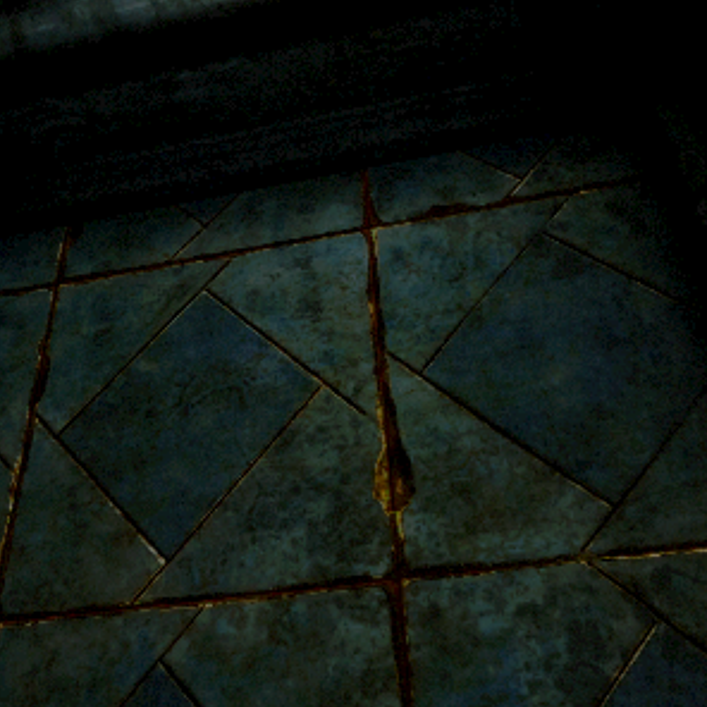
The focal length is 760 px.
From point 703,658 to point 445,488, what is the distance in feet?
2.72

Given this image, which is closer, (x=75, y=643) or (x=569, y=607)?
(x=569, y=607)

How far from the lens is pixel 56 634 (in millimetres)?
2516

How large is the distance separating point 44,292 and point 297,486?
1.50 metres

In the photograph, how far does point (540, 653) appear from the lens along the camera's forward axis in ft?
7.19

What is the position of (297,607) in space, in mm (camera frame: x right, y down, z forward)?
(-170, 766, 2392)

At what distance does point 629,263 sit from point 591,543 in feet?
3.33

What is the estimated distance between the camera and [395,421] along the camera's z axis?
8.59 ft

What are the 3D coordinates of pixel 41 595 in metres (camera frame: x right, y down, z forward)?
(-1.03, 0.79, 2.59)

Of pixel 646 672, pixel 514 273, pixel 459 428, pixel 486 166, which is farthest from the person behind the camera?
pixel 486 166

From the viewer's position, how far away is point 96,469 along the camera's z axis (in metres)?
2.78

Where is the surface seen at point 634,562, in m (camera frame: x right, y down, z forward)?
(0.81, 0.59, 2.25)

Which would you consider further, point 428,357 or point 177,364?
point 177,364

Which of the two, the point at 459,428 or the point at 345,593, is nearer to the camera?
the point at 345,593

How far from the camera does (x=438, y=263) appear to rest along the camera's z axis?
2.89 metres

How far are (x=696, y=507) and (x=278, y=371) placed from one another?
4.72 ft

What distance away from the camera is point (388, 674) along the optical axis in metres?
2.25

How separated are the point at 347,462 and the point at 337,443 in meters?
0.08

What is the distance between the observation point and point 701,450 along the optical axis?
7.74ft

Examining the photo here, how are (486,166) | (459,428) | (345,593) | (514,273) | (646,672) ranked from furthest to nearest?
(486,166) → (514,273) → (459,428) → (345,593) → (646,672)

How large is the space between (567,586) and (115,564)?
1.44m

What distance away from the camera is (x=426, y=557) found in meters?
2.38

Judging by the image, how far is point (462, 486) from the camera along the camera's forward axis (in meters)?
2.46
